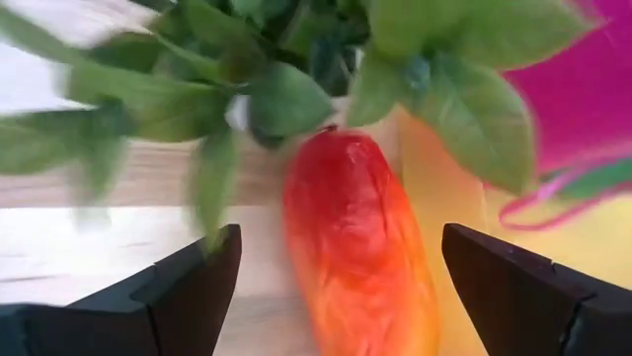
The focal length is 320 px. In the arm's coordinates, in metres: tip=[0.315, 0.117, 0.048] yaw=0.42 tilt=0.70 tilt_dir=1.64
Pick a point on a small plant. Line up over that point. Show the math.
Small plant: pixel (275, 50)
Where the gripper would land: (339, 239)
Offset right in the image ≈ -0.032 m
Offset up in the image ≈ 0.038 m
Image right, in the arm's axes = (cos(yaw), sin(yaw)) = (cos(0.42), sin(0.42)) = (0.913, 0.408)
Image up, in the arm's axes = (-sin(yaw), cos(yaw)) = (-0.408, 0.913)
Move = offset right × image right + offset up × image up = -0.032 × (0.913, 0.408) + 0.038 × (-0.408, 0.913) = (-0.045, 0.022) m
New position = tip + move = (0.315, 0.117) + (-0.045, 0.022) = (0.270, 0.139) m
Distance to move = √((-0.045)² + 0.022²) = 0.050 m
Lined up to begin with (within 0.02 m)? 0.050 ≥ 0.02, so no
